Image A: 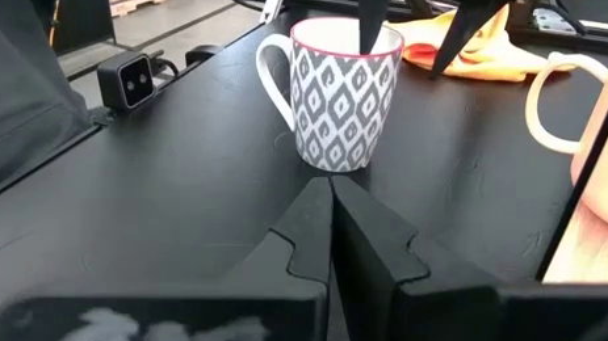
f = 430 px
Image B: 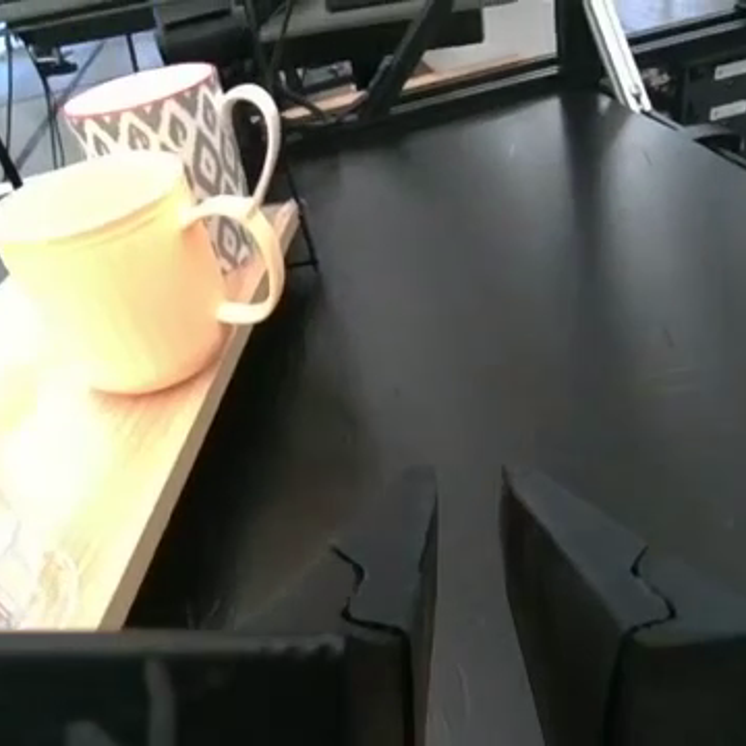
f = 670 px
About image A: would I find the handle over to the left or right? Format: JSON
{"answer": "right"}
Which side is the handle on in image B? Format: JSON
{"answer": "left"}
